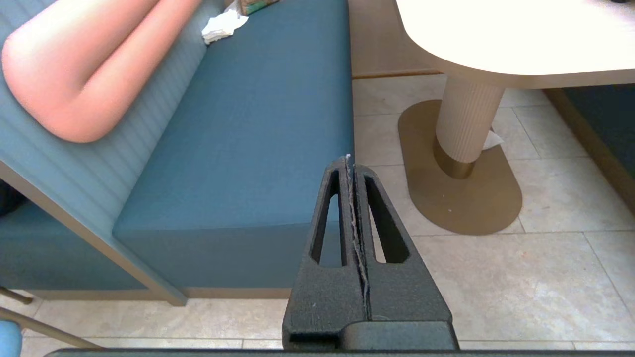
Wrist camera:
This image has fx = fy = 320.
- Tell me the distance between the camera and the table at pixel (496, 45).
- About 43.8 cm from the camera.
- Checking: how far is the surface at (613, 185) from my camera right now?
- The camera is 113.8 cm from the surface at (613, 185).
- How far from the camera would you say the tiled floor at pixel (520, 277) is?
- About 97.0 cm from the camera.
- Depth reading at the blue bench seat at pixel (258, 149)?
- Approximately 78.4 cm.
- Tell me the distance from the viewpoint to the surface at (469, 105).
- Close to 99.3 cm.
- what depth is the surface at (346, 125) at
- Maybe 82.1 cm.
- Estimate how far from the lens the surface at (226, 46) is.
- I'd say 116.3 cm.
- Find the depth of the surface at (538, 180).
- Looks like 118.9 cm.
